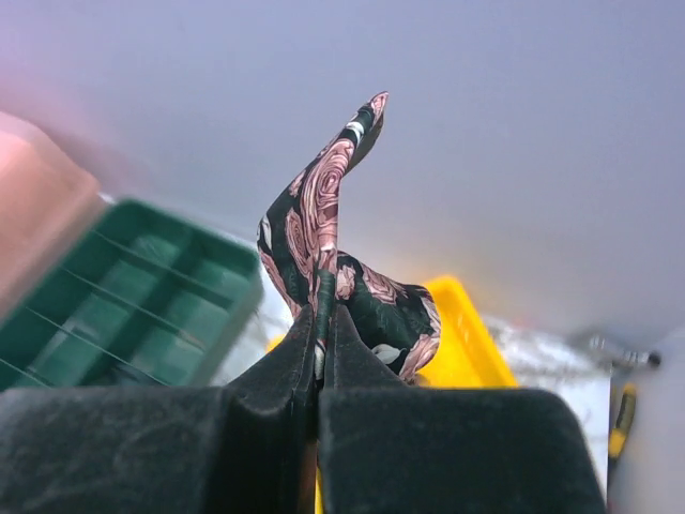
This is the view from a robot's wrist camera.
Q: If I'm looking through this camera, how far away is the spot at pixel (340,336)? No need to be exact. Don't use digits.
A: one hundred eleven millimetres
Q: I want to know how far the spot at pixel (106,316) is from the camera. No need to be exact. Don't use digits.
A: five hundred fifty-seven millimetres
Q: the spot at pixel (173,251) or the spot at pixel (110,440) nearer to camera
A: the spot at pixel (110,440)
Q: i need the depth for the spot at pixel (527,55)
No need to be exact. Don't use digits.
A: two hundred sixty-nine millimetres
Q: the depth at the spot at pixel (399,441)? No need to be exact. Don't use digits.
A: thirty-two millimetres
